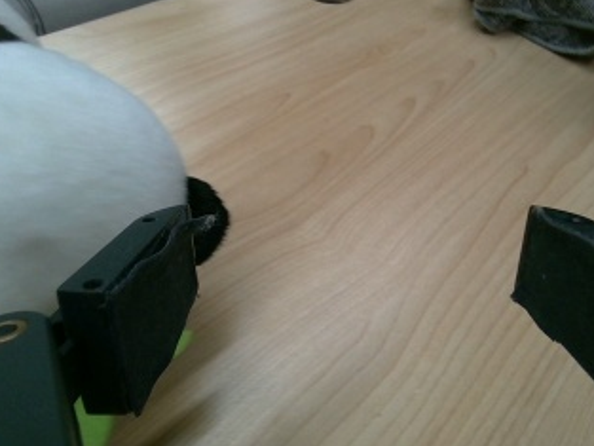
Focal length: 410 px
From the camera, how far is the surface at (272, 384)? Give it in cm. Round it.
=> About 17cm
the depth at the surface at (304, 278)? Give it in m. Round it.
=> About 0.20m
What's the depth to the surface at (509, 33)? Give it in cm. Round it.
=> About 37cm
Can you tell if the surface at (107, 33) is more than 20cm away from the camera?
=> Yes
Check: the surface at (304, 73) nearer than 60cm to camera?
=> Yes
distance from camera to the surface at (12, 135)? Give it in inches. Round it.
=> About 4in
